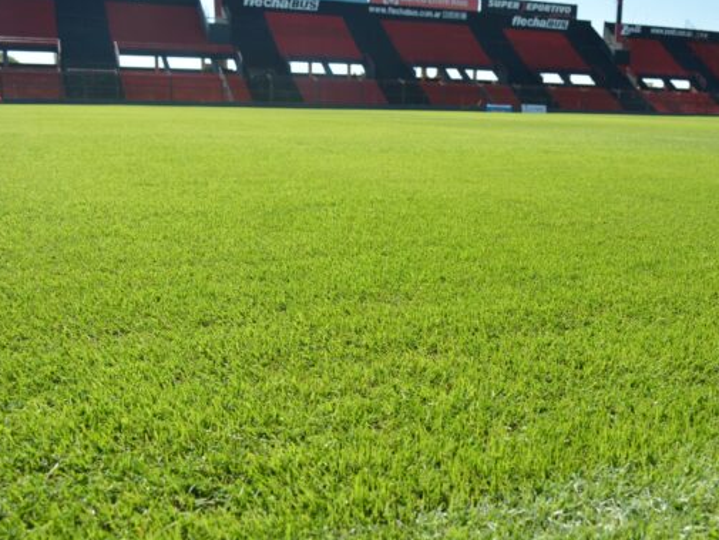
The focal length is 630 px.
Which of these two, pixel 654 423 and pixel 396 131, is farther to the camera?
pixel 396 131

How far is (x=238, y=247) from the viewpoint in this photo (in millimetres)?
3111

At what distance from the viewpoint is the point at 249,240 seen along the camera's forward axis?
128 inches

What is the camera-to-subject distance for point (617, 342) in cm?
194

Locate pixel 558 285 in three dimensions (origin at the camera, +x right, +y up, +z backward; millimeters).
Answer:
(805, -63, -2529)

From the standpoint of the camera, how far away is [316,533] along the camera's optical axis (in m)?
1.09

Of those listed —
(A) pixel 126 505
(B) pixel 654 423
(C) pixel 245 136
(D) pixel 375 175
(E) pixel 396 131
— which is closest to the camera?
(A) pixel 126 505

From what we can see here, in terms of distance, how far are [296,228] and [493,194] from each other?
1.94 meters

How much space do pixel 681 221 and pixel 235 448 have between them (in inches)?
136

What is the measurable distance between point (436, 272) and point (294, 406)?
1.31 m

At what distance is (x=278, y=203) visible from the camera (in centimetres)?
432

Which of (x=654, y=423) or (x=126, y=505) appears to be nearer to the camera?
(x=126, y=505)

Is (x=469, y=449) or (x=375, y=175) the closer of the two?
(x=469, y=449)

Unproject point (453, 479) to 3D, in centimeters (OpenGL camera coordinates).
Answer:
(19, -42, -124)

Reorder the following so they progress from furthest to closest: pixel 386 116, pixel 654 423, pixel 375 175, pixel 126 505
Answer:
pixel 386 116
pixel 375 175
pixel 654 423
pixel 126 505

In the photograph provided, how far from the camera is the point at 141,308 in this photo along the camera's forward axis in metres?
2.24

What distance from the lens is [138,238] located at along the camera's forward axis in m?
3.26

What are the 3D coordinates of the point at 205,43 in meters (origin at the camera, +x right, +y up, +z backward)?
(-8.54, 12.59, -36.07)

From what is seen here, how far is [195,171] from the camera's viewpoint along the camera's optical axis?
229 inches

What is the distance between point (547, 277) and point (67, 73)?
32406mm

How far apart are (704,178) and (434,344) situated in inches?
205

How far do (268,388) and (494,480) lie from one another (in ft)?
2.15

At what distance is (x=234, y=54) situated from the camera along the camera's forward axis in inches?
1402
